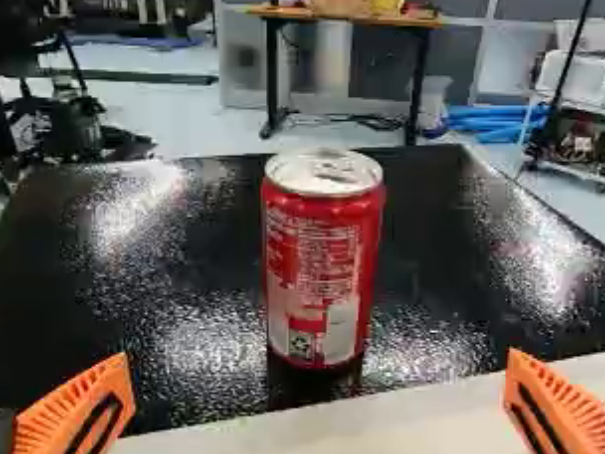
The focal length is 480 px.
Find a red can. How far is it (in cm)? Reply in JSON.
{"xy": [323, 263], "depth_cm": 21.2}
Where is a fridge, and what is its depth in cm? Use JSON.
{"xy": [142, 271], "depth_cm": 32.3}
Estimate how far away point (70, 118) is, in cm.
206.9
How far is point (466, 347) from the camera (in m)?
0.28
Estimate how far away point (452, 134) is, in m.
3.09
